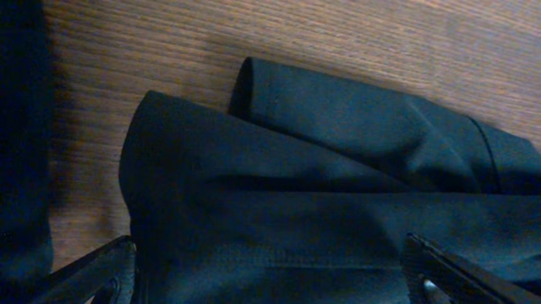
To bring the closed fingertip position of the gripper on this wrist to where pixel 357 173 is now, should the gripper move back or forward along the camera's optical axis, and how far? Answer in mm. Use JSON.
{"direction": "forward", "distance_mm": 32}

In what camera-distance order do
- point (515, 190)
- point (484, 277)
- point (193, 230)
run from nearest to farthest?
point (484, 277), point (193, 230), point (515, 190)

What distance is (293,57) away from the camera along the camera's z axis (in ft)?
0.439

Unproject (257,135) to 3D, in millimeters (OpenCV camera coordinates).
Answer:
(-6, -7, 111)

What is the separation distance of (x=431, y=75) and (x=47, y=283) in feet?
0.611

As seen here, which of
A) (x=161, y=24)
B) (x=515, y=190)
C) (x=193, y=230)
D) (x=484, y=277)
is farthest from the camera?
(x=515, y=190)

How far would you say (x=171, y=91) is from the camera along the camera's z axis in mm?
120

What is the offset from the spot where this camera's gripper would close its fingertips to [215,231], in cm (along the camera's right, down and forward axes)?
(-1.9, -0.6, 0.0)

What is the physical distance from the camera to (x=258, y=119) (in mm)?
119

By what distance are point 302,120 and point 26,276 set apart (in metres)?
0.121

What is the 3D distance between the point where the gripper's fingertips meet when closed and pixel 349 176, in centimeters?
5.3

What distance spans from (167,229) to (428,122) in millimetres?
137

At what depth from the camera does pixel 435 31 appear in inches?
6.12

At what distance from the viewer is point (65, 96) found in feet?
0.359

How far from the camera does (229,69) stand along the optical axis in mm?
126

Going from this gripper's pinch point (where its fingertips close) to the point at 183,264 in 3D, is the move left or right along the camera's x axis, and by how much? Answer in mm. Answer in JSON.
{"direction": "left", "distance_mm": 29}

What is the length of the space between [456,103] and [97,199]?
19.5 cm

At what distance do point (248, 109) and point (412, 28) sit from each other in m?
0.107

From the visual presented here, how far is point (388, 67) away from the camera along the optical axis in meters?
0.148

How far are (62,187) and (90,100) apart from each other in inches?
1.48

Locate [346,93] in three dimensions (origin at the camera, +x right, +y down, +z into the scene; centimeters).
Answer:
(3.5, -2.8, 13.0)

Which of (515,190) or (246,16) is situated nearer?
(246,16)

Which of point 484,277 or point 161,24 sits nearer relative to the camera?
point 484,277

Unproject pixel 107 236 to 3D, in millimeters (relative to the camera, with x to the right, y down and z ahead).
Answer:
(-69, 36, 115)

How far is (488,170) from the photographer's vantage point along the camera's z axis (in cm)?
15.7

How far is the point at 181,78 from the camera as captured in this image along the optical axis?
121 millimetres
